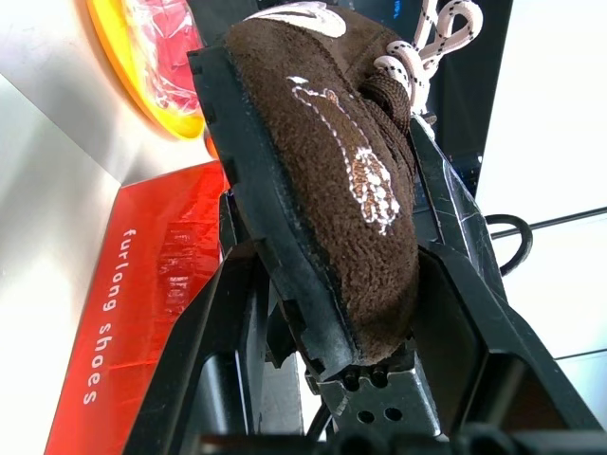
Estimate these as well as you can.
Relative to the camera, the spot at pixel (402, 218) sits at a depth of 7 cm.
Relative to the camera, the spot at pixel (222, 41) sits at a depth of 8 cm.
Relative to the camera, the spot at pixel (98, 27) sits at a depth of 28 cm.
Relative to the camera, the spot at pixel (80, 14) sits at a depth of 28 cm.
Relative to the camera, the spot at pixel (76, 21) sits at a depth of 28 cm.
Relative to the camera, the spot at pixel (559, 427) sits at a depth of 6 cm.
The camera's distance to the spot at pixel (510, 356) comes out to 6 cm.
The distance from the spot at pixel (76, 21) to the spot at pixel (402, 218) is 32 cm.
